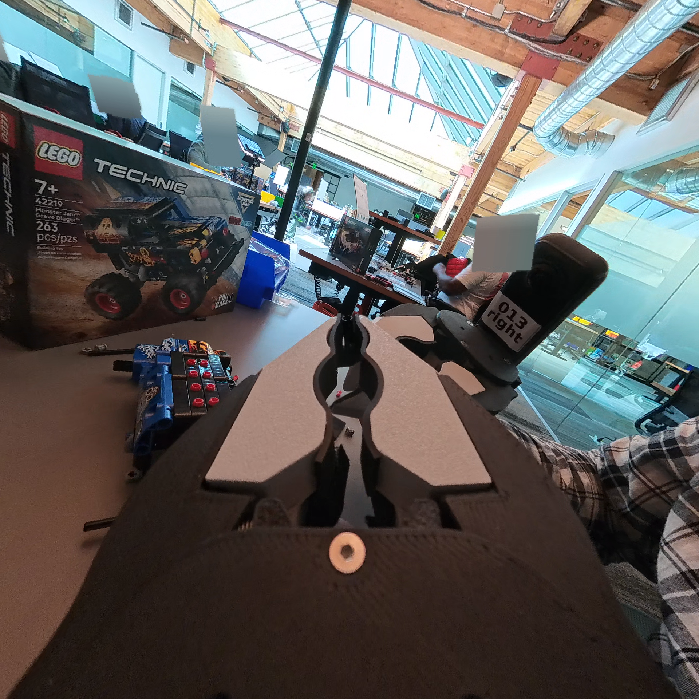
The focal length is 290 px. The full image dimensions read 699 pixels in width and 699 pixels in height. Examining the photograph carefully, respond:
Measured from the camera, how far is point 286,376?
0.09 meters

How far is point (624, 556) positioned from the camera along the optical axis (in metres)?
0.30

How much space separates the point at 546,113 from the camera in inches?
129.45

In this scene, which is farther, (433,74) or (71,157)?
(433,74)

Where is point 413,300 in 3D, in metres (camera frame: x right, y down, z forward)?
(0.353, -0.274, 1.628)

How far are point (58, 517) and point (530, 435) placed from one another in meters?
0.41

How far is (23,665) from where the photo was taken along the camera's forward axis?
12.3cm

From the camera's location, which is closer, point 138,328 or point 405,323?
point 405,323

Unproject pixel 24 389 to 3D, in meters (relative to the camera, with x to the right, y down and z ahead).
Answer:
(-0.258, 0.031, 0.232)

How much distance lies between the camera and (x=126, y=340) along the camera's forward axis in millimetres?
329

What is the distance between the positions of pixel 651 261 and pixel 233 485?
3.45 meters

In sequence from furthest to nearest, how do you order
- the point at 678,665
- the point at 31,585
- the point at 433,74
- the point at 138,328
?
the point at 433,74, the point at 138,328, the point at 678,665, the point at 31,585

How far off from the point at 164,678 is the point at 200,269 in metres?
0.42

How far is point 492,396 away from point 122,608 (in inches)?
7.19

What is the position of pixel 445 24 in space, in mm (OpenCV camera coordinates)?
(1020, -3451, 3118)

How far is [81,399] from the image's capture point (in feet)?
0.80

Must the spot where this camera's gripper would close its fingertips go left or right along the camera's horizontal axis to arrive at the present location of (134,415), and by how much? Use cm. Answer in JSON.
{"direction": "left", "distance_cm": 18.2}

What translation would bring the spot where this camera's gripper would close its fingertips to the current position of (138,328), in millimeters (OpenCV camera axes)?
(-254, -10, 200)

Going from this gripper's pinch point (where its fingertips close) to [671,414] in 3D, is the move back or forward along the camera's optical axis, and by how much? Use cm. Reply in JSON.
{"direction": "forward", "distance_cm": 219.6}

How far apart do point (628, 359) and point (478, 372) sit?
415.2cm

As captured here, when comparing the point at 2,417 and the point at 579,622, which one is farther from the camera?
the point at 2,417

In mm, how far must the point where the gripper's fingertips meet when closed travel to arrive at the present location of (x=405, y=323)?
56

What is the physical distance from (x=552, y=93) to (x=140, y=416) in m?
4.88

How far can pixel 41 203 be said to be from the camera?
0.23 m

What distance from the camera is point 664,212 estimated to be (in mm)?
2459

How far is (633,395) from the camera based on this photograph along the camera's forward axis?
3260 millimetres

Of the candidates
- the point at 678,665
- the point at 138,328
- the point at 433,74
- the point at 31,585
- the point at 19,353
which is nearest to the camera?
the point at 31,585
